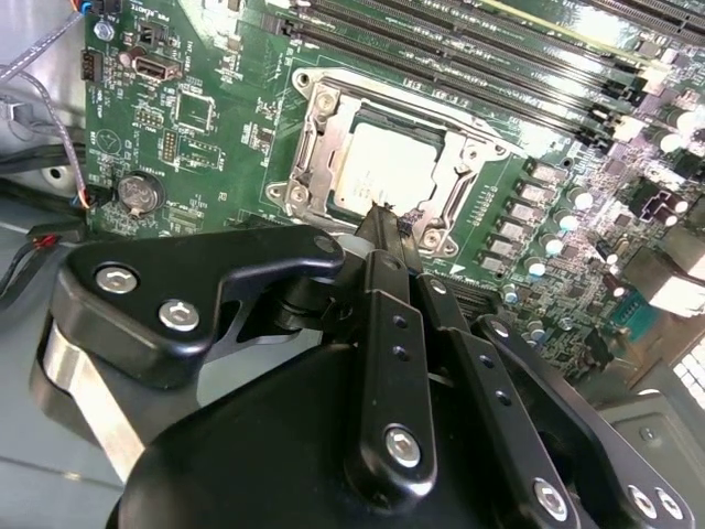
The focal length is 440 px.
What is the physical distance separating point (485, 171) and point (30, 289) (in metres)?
0.221

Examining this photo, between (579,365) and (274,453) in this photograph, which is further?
(579,365)

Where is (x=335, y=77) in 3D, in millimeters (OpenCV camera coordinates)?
(-7, -79, 187)

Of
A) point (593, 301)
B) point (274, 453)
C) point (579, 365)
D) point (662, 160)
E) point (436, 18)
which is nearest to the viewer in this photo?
point (274, 453)

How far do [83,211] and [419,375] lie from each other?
234 mm

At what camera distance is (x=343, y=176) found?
0.667ft

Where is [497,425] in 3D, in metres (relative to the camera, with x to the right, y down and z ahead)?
(0.025, 0.028, 0.075)

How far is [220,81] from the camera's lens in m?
0.193

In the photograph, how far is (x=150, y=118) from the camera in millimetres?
204

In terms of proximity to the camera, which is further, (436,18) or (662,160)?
(662,160)

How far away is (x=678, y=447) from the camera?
0.185m

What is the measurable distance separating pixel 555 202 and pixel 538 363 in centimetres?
12.5

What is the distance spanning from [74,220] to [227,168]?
0.096m

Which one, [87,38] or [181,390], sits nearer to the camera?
[181,390]

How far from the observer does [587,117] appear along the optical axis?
18.5cm

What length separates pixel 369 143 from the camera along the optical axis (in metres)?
0.195

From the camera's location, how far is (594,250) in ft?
0.730

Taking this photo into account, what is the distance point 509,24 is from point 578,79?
3.7cm

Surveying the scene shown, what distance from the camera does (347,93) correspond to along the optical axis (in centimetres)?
18.7

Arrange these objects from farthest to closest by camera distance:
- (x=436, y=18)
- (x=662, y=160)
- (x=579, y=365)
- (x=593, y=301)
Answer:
(x=579, y=365) → (x=593, y=301) → (x=662, y=160) → (x=436, y=18)

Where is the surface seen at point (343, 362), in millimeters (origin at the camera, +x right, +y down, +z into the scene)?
(-2, 19, 85)

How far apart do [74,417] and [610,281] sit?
0.235m

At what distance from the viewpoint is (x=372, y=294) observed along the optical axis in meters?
0.099
